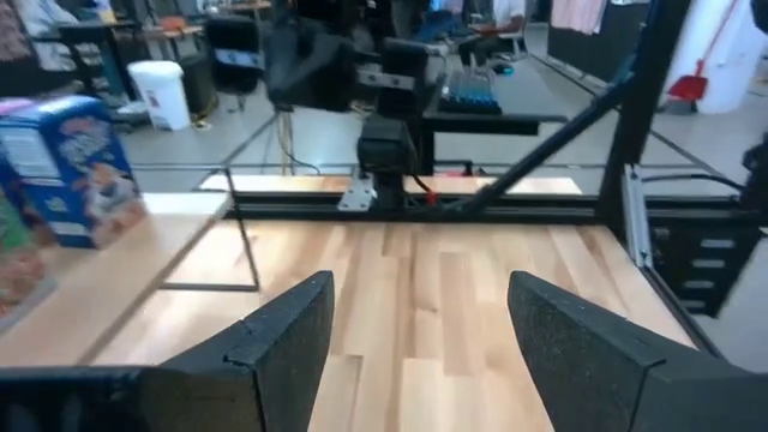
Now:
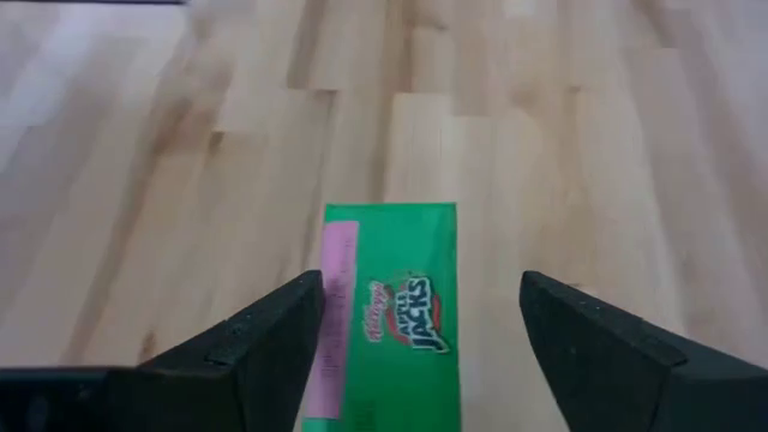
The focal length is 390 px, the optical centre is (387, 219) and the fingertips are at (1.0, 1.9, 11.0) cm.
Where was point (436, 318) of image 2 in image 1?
out of view
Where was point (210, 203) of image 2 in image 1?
out of view
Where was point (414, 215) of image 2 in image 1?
out of view
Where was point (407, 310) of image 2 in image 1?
out of view
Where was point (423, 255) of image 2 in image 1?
out of view
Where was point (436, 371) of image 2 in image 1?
out of view
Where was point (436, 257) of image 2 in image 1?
out of view
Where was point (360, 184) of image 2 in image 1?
[379, 425]
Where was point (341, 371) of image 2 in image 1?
out of view
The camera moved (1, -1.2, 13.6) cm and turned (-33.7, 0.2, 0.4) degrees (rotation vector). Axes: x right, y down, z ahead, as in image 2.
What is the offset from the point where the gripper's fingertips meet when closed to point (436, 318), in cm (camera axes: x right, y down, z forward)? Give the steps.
In image 1: out of view, so can't triangulate
Depth ≈ 10.5 cm
Right of the camera = (x - centre x) * depth / focal length = (436 - 387) * 10.5 / 390 = 1.3 cm
Down from the camera = (y - centre y) * depth / focal length = (318 - 219) * 10.5 / 390 = 2.7 cm
Offset = (right, down, depth) - fingertips = (1.3, 2.7, 10.5) - (1.0, 1.9, 11.0) = (0.3, 0.8, -0.5) cm
Between the fingers? yes
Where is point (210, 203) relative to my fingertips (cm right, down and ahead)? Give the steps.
In image 1: out of view, so can't triangulate
Depth ≈ 26.0 cm
Right of the camera = (x - centre x) * depth / focal length = (210 - 387) * 26.0 / 390 = -11.8 cm
Down from the camera = (y - centre y) * depth / focal length = (203 - 219) * 26.0 / 390 = -1.1 cm
Offset = (right, down, depth) - fingertips = (-11.8, -1.1, 26.0) - (1.0, 1.9, 11.0) = (-12.8, -3.0, 15.0) cm
Between the fingers? no
